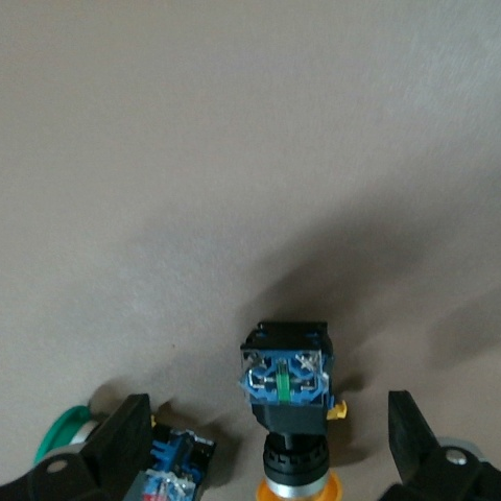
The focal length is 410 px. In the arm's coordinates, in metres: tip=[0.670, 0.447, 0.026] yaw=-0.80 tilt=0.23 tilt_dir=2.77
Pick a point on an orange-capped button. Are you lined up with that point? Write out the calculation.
Orange-capped button: at (285, 388)
Going straight down, the gripper lands at: (270, 399)
Error right in the picture: about 0.007 m
Error up in the picture: about 0.007 m
Picture right, in the arm's axes = (cos(yaw), sin(yaw)) = (cos(-0.80), sin(-0.80)) = (0.697, -0.717)
Picture up, in the arm's axes = (-sin(yaw), cos(yaw)) = (0.717, 0.697)
Move = error right * picture right + error up * picture up = 0.007 * (0.697, -0.717) + 0.007 * (0.717, 0.697) = (0.010, 0.000) m
New position = tip + move = (0.670, 0.447) + (0.010, 0.000) = (0.680, 0.447) m
Distance to move = sqrt(0.010^2 + 0.000^2) = 0.010 m
Lined up (within 0.02 m)? 0.010 < 0.02, so yes
